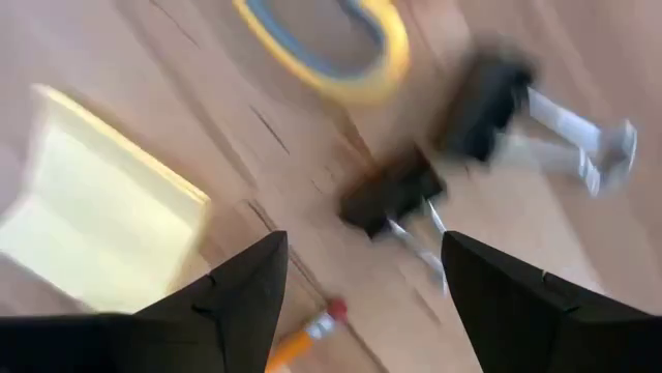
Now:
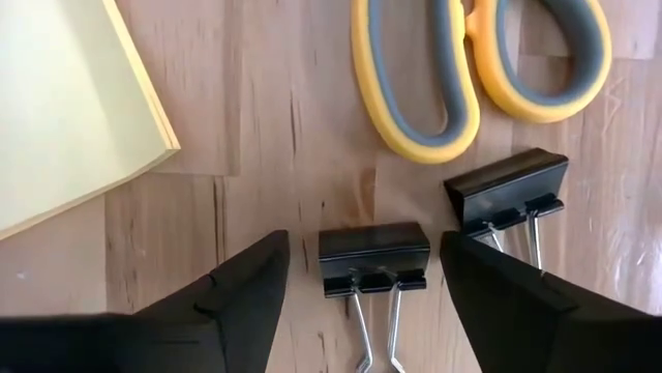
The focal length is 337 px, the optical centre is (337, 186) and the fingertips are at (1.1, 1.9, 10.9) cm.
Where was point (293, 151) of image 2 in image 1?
[284, 150]
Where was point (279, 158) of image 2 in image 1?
[278, 159]
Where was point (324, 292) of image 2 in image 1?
[370, 239]
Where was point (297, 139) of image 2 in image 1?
[281, 138]
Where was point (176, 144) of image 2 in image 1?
[207, 196]
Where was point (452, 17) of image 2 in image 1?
out of view
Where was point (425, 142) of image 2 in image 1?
[369, 77]
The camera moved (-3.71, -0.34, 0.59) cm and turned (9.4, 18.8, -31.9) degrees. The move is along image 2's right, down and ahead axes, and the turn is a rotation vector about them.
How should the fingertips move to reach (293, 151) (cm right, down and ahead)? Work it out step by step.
Match in image 1: (284, 150)
Lens distortion: small
Without the rotation = (284, 150) rotated by (-9.4, -18.8, 31.9) degrees = (183, 145)
Disparity in x = 183 - 293 = -110 px
Pixels from centre = 183 - 337 = -154 px
Depth = (focal length * move right - pixels from centre * move ahead) / disparity = (337 * (-3.71) - (-154) * 0.59) / (-110) = (-1250.27 - (-90.86)) / (-110) = -1159.41 / (-110) = 10.5 cm
Right of the camera = (x - centre x) * depth / focal length = (293 - 337) * 10.5 / 337 = -1.4 cm
Down from the camera = (y - centre y) * depth / focal length = (151 - 186) * 10.5 / 337 = -1.1 cm
From the fingertips = (right, down, depth) - fingertips = (-1.4, -1.1, 10.5) - (1.1, 1.9, 10.9) = (-2.5, -3.0, -0.4) cm
Between the fingers? no
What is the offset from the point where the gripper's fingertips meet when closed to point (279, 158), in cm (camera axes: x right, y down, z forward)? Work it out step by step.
Match in image 1: (278, 159)
Lens distortion: small
Without the rotation = (278, 159) rotated by (-9.4, -18.8, 31.9) degrees = (171, 150)
Disparity in x = 171 - 279 = -108 px
Pixels from centre = 171 - 337 = -166 px
Depth = (focal length * move right - pixels from centre * move ahead) / disparity = (337 * (-3.71) - (-166) * 0.59) / (-108) = (-1250.27 - (-97.94)) / (-108) = -1152.33 / (-108) = 10.7 cm
Right of the camera = (x - centre x) * depth / focal length = (279 - 337) * 10.7 / 337 = -1.8 cm
Down from the camera = (y - centre y) * depth / focal length = (158 - 186) * 10.7 / 337 = -0.9 cm
From the fingertips = (right, down, depth) - fingertips = (-1.8, -0.9, 10.7) - (1.1, 1.9, 10.9) = (-2.9, -2.8, -0.2) cm
Between the fingers? no
